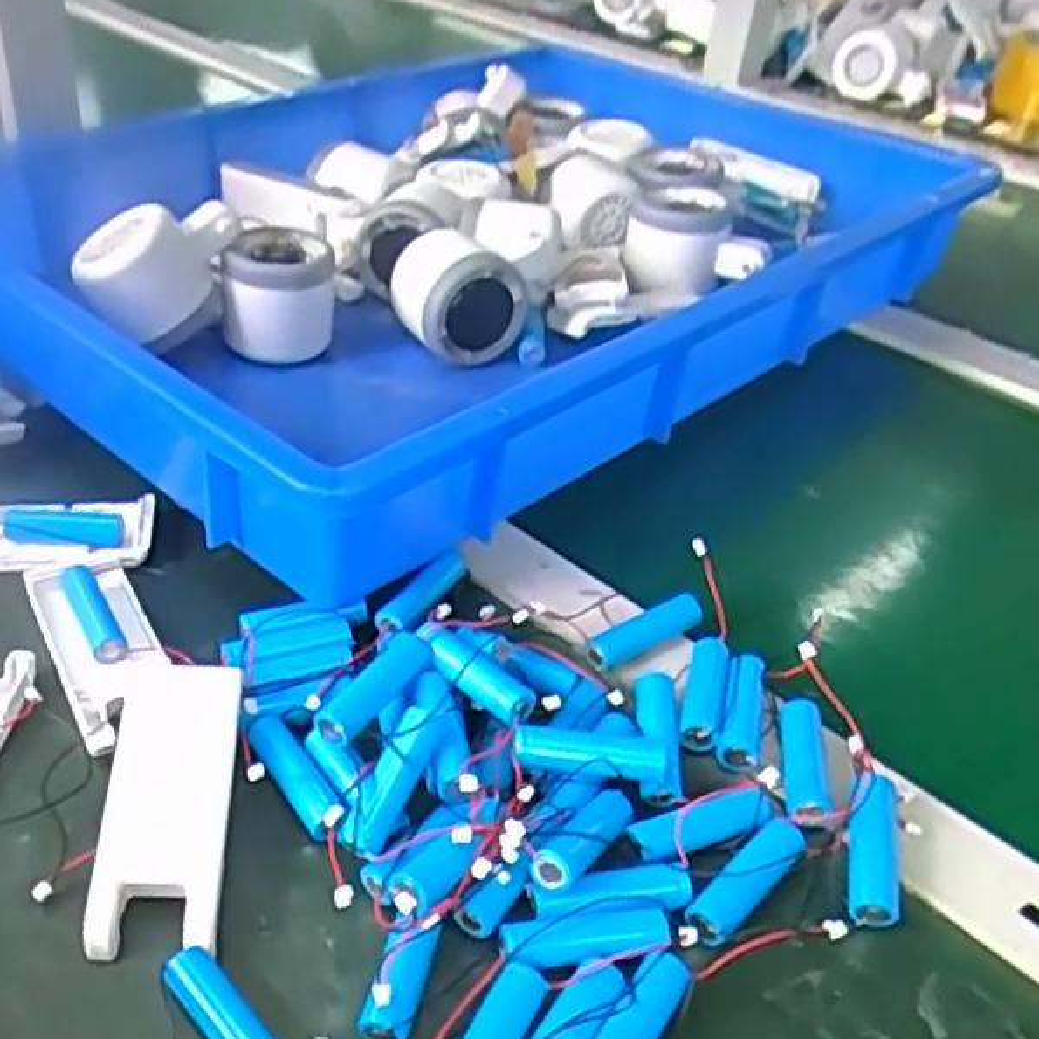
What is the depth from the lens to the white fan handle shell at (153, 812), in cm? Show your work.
Opposite edges: (144, 663), (110, 962)
Real size across the line of sight ≈ 9.9 cm
Apparent size = √((144 - 110)² + (962 - 663)²) = 301 px
Focal length ≈ 1090 px
Depth = focal length · real size / apparent size = 1090 · 9.9 / 301 = 35.9 cm
